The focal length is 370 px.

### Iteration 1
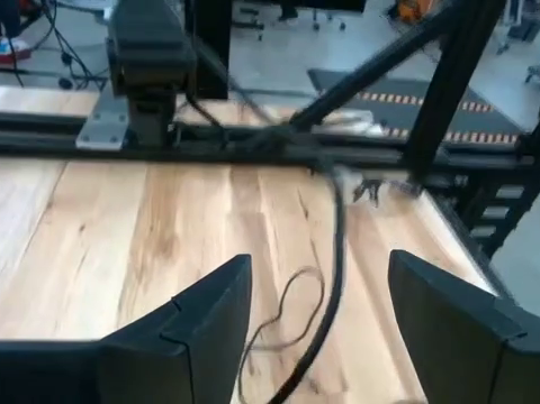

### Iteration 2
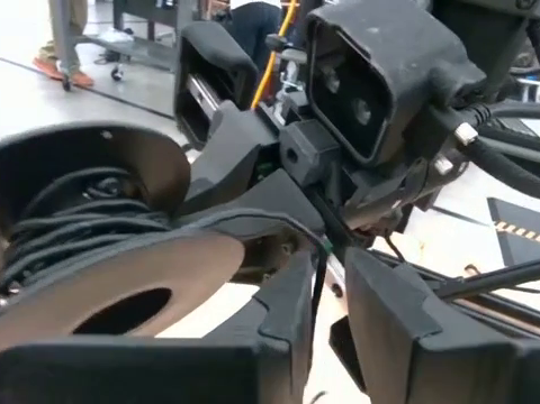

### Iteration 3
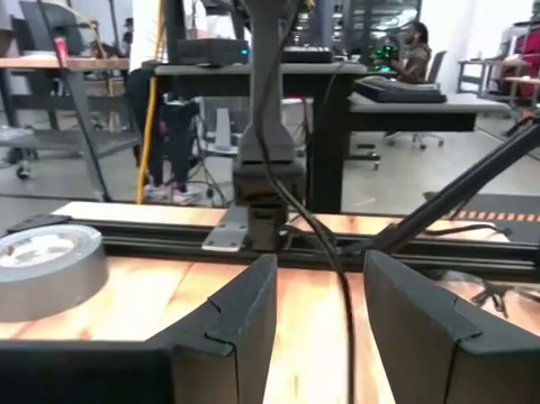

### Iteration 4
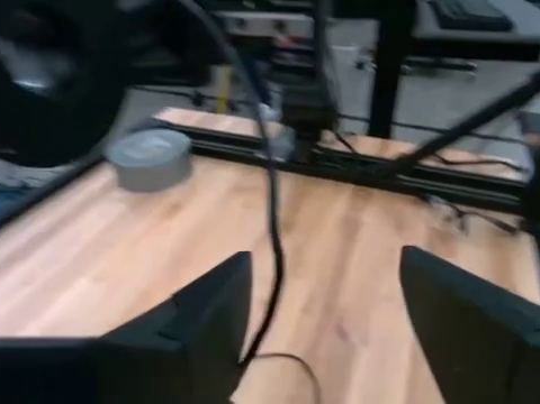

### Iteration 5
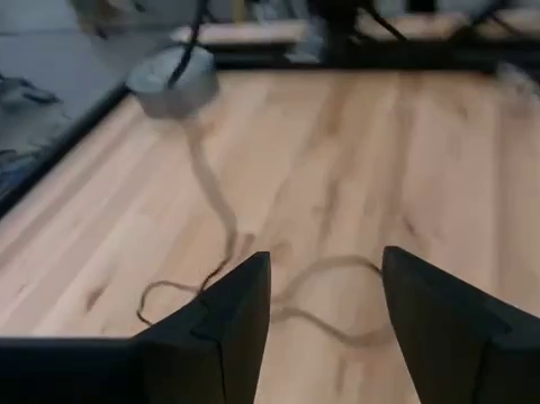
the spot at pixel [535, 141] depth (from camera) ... 38.2 cm
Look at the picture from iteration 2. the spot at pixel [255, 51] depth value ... 230.1 cm
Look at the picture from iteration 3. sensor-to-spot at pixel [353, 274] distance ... 45.7 cm
